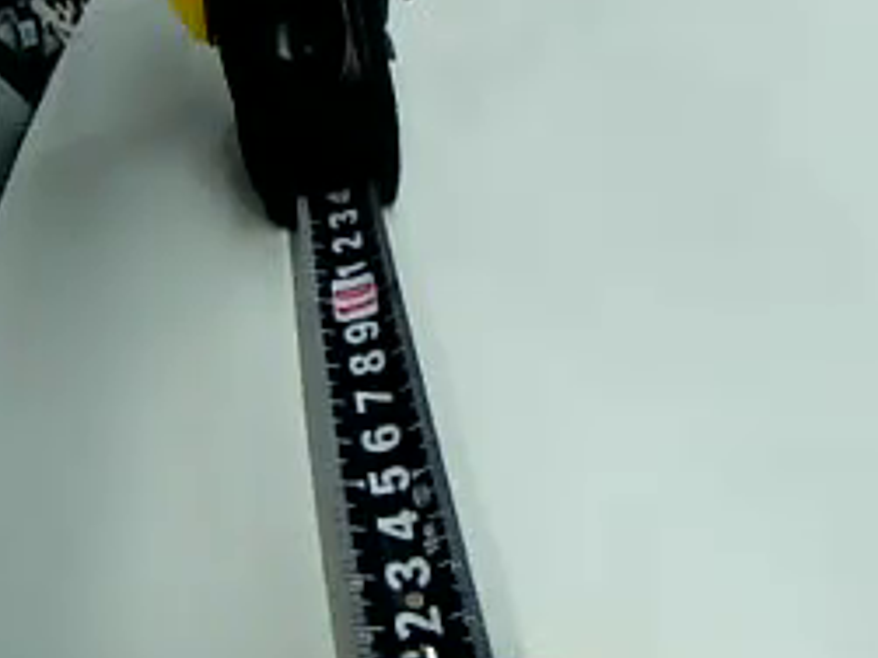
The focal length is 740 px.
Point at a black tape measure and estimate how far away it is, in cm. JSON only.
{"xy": [400, 565], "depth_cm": 12.9}
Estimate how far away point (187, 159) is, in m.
0.237
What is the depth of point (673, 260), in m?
0.189
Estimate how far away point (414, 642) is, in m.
0.118
